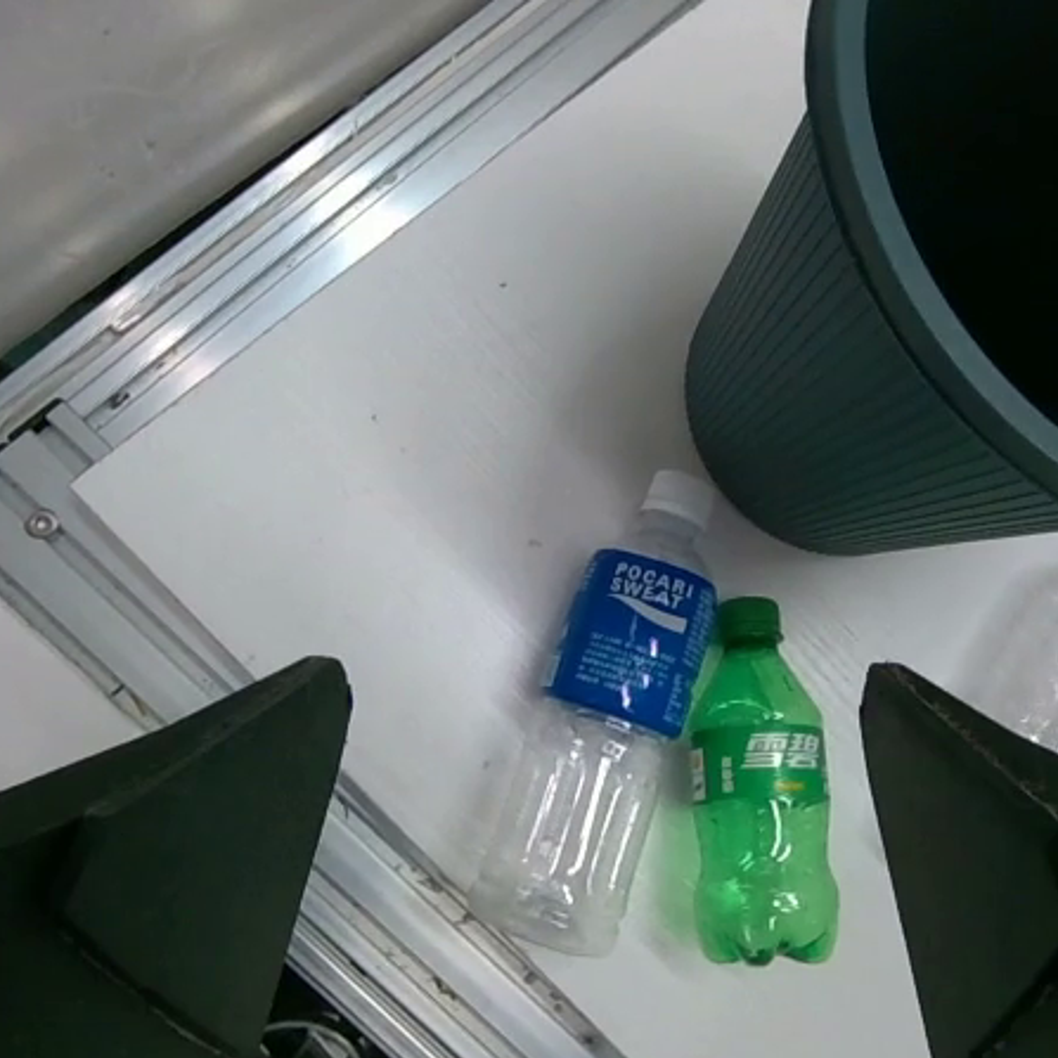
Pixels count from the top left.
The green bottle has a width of 6 centimeters.
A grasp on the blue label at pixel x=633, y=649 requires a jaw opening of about 6 centimeters.
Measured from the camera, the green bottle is 39 centimeters away.
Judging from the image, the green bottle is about 16 centimeters long.
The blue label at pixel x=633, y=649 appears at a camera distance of 39 centimeters.
